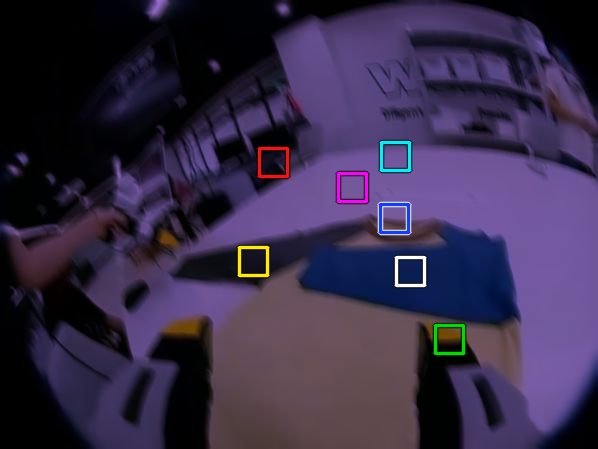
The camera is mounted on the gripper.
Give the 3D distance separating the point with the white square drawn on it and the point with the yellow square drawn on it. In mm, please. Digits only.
261
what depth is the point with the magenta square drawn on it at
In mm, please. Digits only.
536
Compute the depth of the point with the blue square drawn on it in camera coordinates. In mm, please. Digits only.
348
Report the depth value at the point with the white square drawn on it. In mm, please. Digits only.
225
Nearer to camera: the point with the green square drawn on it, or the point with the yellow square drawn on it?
point with the green square drawn on it
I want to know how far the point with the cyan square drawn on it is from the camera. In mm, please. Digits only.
731
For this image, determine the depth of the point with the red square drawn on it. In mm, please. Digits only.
2289
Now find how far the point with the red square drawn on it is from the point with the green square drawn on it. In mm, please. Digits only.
2465
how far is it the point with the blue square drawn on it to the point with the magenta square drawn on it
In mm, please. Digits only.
217
